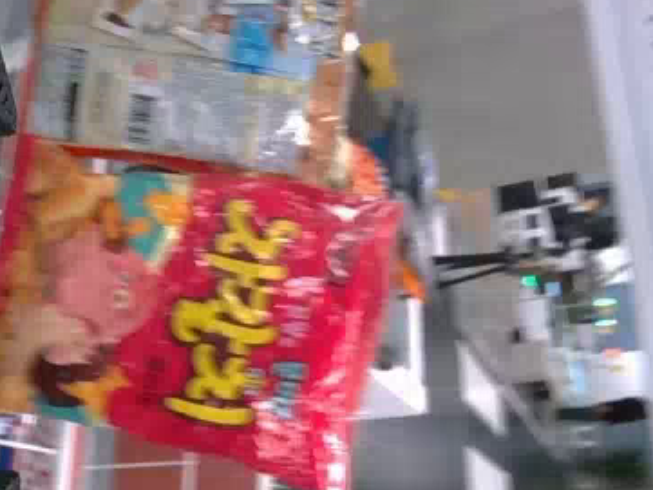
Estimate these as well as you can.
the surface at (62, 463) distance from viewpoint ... 44 centimetres
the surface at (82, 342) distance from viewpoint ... 38 centimetres
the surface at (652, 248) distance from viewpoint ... 35 centimetres
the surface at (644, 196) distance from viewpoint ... 36 centimetres
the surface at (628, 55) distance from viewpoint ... 39 centimetres
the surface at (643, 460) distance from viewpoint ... 734 centimetres
